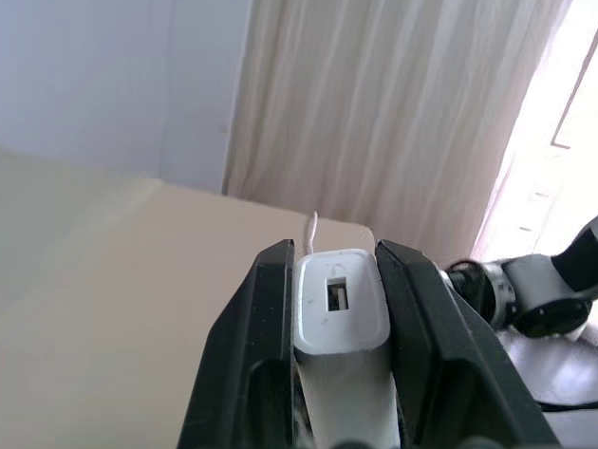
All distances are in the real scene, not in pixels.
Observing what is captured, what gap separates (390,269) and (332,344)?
0.02 m

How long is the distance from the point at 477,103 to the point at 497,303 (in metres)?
1.27

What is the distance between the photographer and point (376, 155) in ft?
4.77

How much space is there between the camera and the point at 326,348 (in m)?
0.07

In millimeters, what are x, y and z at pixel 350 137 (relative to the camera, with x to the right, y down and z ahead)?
(196, -332, 1423)

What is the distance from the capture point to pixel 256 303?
7.0cm

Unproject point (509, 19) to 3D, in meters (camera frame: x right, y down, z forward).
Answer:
(0.716, -0.700, 1.262)

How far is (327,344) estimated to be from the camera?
74 millimetres

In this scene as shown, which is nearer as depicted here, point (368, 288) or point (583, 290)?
point (368, 288)

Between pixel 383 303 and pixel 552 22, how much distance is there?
5.215ft

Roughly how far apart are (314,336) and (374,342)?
0.039 ft

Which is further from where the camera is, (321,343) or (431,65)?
(431,65)

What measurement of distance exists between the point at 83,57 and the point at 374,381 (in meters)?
1.02

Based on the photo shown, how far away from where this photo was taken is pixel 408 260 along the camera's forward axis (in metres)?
0.08

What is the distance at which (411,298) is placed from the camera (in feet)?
0.22

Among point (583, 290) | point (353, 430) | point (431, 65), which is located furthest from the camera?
point (431, 65)

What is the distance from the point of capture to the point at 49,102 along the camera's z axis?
2.662 ft

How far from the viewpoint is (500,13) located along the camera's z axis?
126.1cm

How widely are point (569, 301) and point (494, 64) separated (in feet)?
4.20

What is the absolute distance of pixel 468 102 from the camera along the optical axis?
1374mm

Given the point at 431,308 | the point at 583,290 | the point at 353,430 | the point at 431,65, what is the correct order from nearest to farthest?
the point at 431,308
the point at 353,430
the point at 583,290
the point at 431,65

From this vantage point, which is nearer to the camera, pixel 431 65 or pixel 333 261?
pixel 333 261

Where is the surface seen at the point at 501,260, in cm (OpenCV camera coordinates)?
(18.7, 3.3, 34.5)
